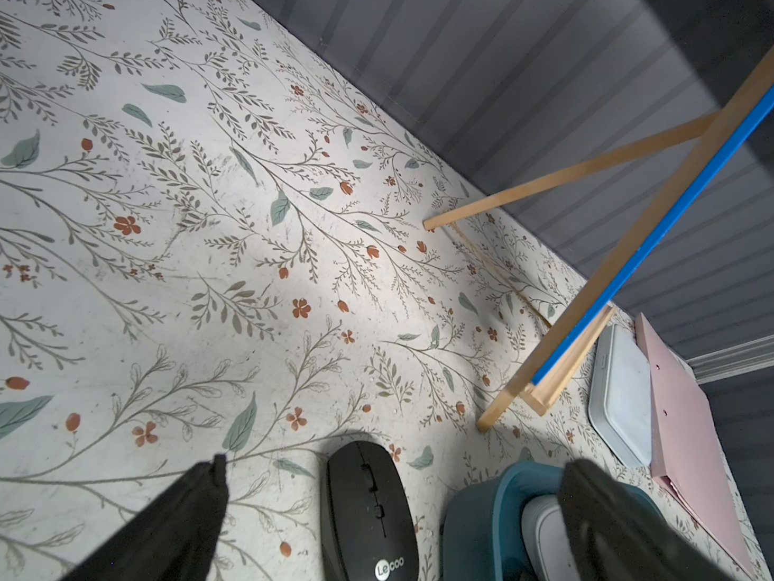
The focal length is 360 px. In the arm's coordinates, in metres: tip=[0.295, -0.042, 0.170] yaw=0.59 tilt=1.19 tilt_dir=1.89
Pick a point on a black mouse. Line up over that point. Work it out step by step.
Black mouse: pixel (367, 514)
Where the gripper would land: (235, 522)
Offset right in the picture ≈ 0.072 m
Offset up in the picture ≈ 0.006 m
Picture right, in the arm's axes = (cos(yaw), sin(yaw)) = (cos(0.59), sin(0.59)) = (0.831, 0.556)
Picture up, in the arm's axes = (-sin(yaw), cos(yaw)) = (-0.556, 0.831)
Move = offset right * picture right + offset up * picture up = 0.072 * (0.831, 0.556) + 0.006 * (-0.556, 0.831) = (0.056, 0.045) m
Target = tip + move = (0.295, -0.042) + (0.056, 0.045) = (0.351, 0.003) m
Length of the move = sqrt(0.056^2 + 0.045^2) = 0.072 m
Lined up before the move (within 0.02 m)? 0.072 >= 0.02, so no
